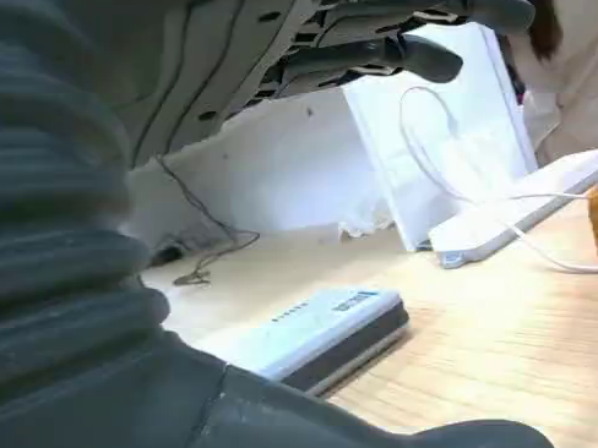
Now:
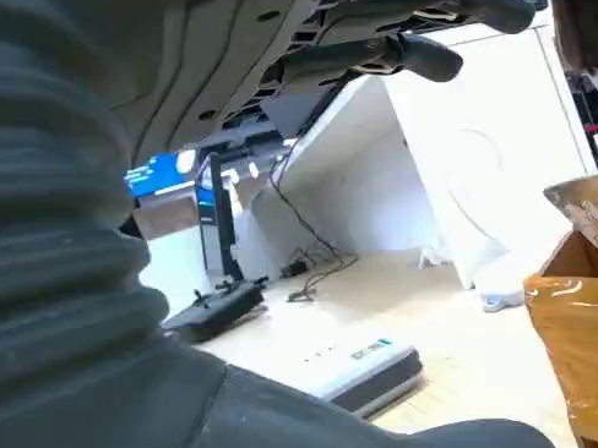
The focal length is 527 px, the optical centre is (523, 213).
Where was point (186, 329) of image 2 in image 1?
hidden
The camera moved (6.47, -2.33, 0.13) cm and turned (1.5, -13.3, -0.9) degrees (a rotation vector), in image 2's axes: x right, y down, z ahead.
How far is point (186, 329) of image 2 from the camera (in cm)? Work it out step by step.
In image 1: hidden, so can't triangulate
Estimated depth ≈ 82.3 cm
